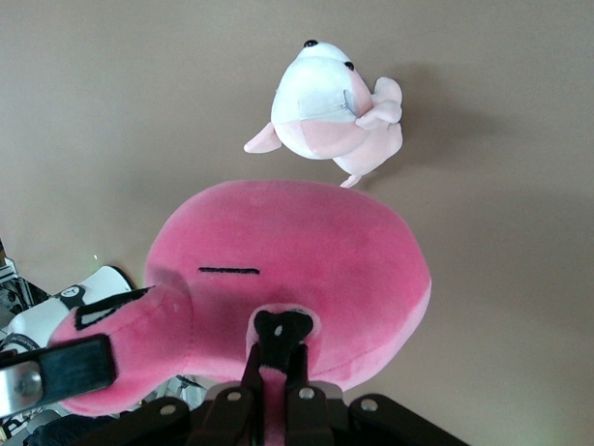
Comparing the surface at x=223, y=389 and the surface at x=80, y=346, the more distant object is the surface at x=80, y=346.
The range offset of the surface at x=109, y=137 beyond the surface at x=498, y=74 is 396 mm.
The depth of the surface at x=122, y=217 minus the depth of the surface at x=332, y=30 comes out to 396 mm.
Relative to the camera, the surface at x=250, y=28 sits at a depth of 537 mm.
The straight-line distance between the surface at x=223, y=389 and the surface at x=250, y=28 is 535 mm.
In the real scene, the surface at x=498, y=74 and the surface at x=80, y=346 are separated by 448 mm, point to point.
